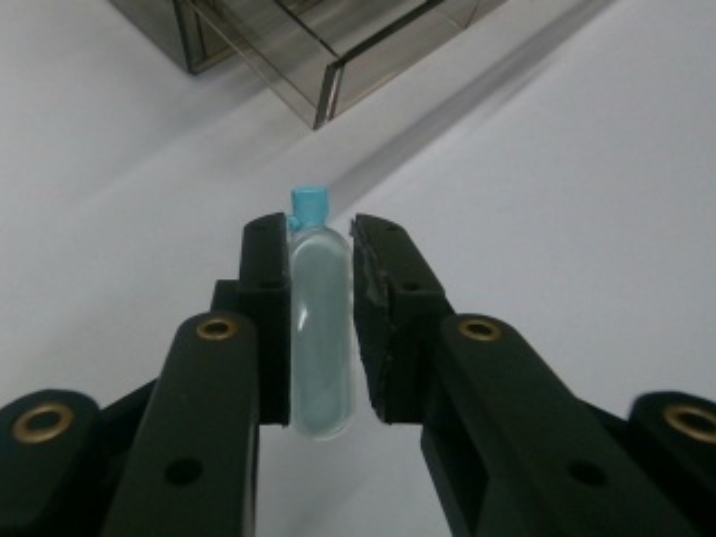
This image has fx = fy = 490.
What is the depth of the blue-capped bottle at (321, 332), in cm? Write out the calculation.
Real span ≈ 5.4 cm
Edges: (317, 186), (324, 436)
Span in pixels = √((324 - 317)² + (436 - 186)²) = 250 px
Distance from the camera = focal length · real span / span in pixels = 490 · 5.4 / 250 = 10.6 cm
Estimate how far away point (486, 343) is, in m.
0.074
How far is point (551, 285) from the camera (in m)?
0.176
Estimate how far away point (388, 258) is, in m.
0.093
